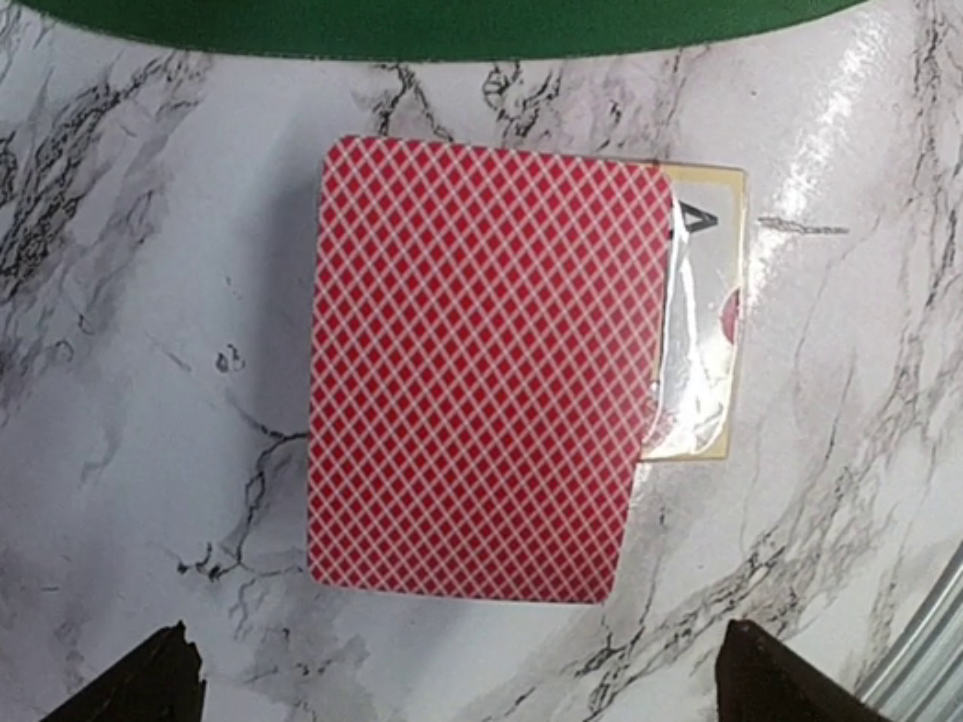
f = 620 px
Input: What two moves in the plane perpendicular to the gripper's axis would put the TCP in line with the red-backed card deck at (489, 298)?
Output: Right by 0.006 meters; up by 0.049 meters.
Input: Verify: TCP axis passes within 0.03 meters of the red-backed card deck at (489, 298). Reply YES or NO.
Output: NO.
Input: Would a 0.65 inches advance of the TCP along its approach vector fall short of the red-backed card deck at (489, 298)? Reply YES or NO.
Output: YES.
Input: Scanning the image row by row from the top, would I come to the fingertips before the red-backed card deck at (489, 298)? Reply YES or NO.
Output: NO.
